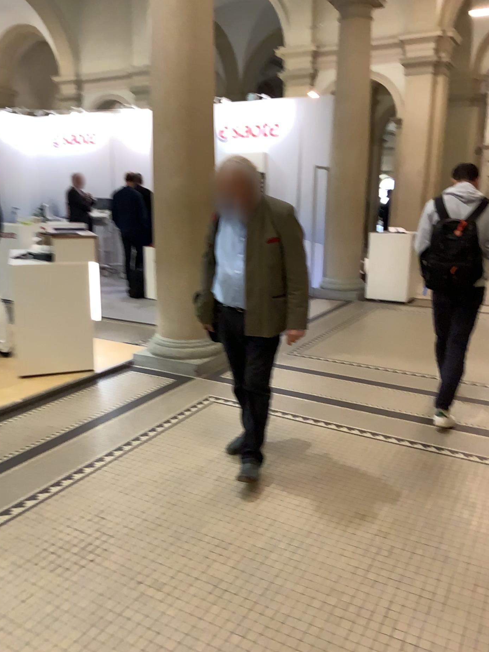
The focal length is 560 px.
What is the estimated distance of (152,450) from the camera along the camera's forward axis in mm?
3350

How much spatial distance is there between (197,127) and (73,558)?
3.44 metres

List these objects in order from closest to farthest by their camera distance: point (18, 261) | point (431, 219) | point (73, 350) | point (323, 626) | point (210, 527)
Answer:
point (323, 626) < point (210, 527) < point (431, 219) < point (18, 261) < point (73, 350)

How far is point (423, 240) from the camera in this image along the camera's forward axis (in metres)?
3.81

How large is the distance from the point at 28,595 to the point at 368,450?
2041mm

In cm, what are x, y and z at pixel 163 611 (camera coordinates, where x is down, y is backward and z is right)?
(105, -207, -30)

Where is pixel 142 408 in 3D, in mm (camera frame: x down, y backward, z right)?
(591, -4006, -732)

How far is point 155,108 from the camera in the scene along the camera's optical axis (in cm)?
449

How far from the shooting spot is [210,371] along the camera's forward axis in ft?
15.6

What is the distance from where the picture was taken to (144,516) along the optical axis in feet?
8.74

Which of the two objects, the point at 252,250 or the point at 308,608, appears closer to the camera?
the point at 308,608

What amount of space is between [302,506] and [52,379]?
99.9 inches

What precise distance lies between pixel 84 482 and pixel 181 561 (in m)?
0.87

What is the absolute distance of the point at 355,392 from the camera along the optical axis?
14.4ft

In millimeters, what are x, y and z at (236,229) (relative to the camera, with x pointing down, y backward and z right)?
(-499, -2895, -39)

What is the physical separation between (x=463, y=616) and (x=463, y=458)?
1.37 m

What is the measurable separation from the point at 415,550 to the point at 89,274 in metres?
3.25

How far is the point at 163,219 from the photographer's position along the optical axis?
4.69m

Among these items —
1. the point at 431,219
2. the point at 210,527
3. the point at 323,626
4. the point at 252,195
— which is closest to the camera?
the point at 323,626

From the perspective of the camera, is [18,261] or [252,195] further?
[18,261]

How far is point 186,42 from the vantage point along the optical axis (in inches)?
173

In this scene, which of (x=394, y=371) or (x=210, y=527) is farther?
(x=394, y=371)

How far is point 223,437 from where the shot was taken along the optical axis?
3557 mm
